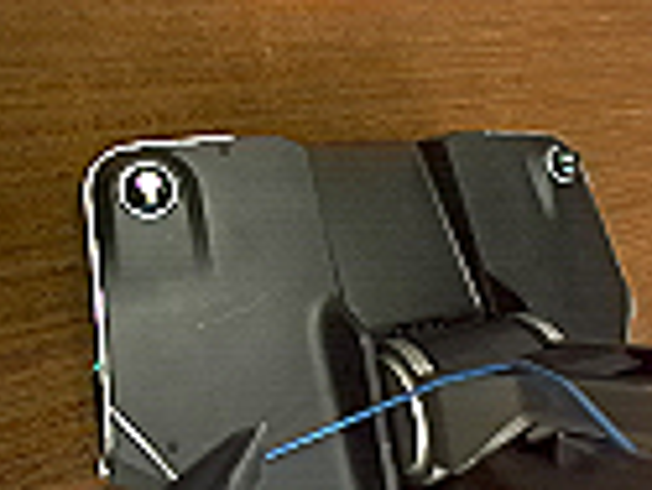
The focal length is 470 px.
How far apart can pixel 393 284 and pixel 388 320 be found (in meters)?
0.044

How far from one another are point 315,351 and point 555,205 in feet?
1.303

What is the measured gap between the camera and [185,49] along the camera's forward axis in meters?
0.641

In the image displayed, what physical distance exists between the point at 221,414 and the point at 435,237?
12.84 inches

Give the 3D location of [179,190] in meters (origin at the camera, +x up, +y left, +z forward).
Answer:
(0.053, 0.141, 0.461)

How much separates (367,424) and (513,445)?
0.411ft

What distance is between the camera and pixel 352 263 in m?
0.534

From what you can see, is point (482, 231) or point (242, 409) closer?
point (242, 409)

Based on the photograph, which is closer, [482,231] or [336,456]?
[336,456]

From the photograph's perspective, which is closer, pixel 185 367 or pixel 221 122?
pixel 185 367

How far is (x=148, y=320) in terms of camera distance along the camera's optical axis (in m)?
0.423

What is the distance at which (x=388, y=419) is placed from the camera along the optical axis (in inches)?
16.45

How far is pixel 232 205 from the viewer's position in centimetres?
47.6

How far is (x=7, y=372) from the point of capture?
1.522 ft

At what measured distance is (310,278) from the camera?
0.477 metres

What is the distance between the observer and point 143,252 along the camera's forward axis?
0.437 meters

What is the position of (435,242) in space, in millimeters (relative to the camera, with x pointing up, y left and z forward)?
(3, -136, 584)

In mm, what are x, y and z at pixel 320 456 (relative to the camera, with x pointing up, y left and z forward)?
(-189, 5, 424)

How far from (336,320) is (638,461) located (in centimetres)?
28.1

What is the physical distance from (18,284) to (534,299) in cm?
57.0

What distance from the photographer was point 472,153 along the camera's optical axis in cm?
60.8
